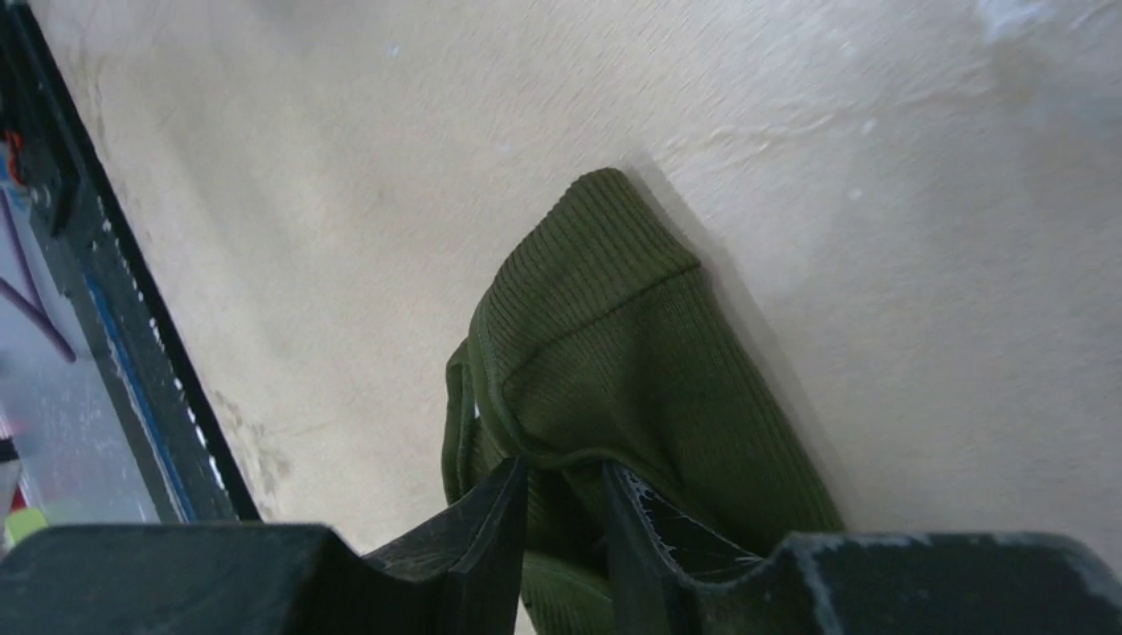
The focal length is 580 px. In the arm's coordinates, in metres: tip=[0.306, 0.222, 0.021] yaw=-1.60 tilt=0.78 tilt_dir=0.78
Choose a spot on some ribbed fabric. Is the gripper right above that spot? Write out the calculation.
Ribbed fabric: pixel (601, 367)
Going straight down, the gripper lands at: (567, 462)
Offset right in the image: about 0.009 m
Offset up in the image: about 0.027 m
Image right, in the arm's axes = (cos(yaw), sin(yaw)) = (cos(-1.60), sin(-1.60)) = (-0.029, -1.000)
Image up, in the arm's axes = (-sin(yaw), cos(yaw)) = (1.000, -0.029)
Move = offset right * image right + offset up * image up = 0.009 * (-0.029, -1.000) + 0.027 * (1.000, -0.029) = (0.027, -0.010) m
Goal = tip + move = (0.306, 0.222) + (0.027, -0.010) = (0.333, 0.212) m
Distance to move = sqrt(0.027^2 + (-0.010)^2) = 0.029 m
Lined up (within 0.02 m)? 0.029 >= 0.02, so no
